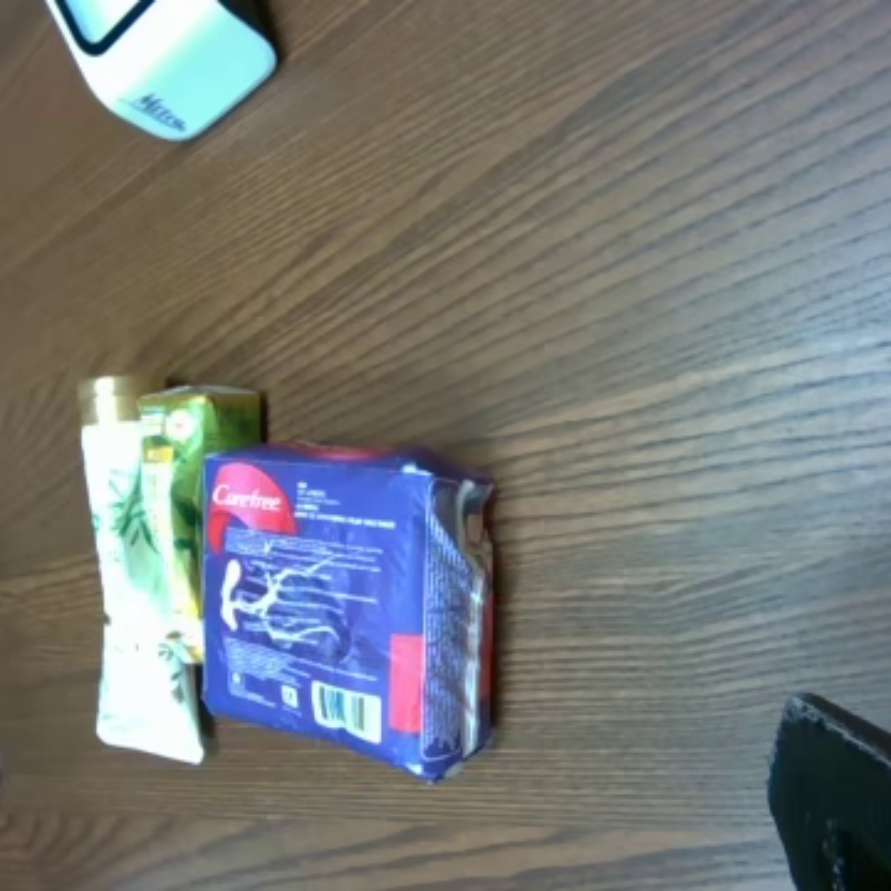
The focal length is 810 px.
[request] To push the white scanner aside, should the gripper travel along the right or left part of the frame?
[reply] left
[request] Should the operator aim the camera further left or right to push the white scanner out of the frame sooner?
[reply] right
